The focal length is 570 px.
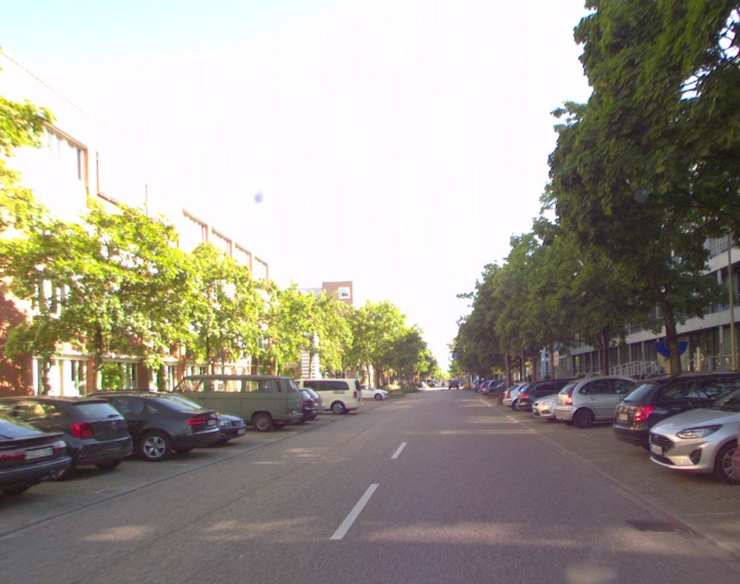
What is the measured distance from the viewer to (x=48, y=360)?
25.5m

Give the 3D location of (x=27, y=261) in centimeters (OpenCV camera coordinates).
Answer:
(-1080, -80, 2039)

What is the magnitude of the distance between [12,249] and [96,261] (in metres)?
2.56

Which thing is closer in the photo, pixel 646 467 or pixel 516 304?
pixel 646 467

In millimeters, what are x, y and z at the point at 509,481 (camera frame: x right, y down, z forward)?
(2116, 2793, 8045)

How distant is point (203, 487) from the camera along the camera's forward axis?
29.9ft

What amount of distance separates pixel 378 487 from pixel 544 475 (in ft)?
8.67

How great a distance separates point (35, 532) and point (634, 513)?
22.5 feet

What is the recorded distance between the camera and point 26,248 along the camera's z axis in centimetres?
2032

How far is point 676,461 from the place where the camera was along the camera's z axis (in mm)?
7244

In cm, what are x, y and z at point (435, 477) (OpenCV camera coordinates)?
(107, 290, 869)

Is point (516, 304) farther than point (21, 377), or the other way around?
point (516, 304)

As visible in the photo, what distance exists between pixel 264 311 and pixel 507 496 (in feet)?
114

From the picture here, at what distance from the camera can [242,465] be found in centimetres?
1154

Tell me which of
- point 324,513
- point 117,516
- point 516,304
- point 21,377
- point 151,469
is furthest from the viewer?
point 516,304

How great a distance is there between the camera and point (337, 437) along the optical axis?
53.3 feet

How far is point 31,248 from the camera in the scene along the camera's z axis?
2032cm

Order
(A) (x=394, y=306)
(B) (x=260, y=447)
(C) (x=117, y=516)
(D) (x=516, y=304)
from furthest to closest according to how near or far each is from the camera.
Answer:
(A) (x=394, y=306) > (D) (x=516, y=304) > (B) (x=260, y=447) > (C) (x=117, y=516)

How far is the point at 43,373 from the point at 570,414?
70.1ft

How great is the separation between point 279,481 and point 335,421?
1518 cm

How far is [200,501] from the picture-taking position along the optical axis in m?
7.94

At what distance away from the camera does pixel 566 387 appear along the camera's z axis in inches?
669
